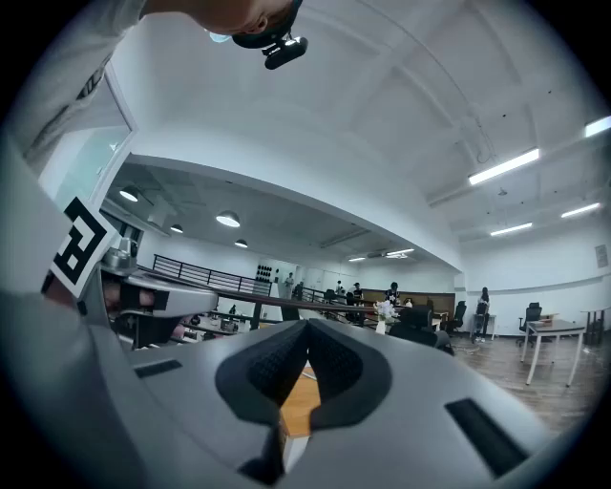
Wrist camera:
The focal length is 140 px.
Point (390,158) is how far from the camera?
2.3 metres
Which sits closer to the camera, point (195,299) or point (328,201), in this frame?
point (195,299)
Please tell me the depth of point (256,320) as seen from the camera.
1.2 metres
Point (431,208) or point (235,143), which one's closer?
point (235,143)
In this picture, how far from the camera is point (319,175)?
1.7 metres
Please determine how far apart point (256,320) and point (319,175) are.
1.8 metres
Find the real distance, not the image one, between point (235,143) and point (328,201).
1.3 metres
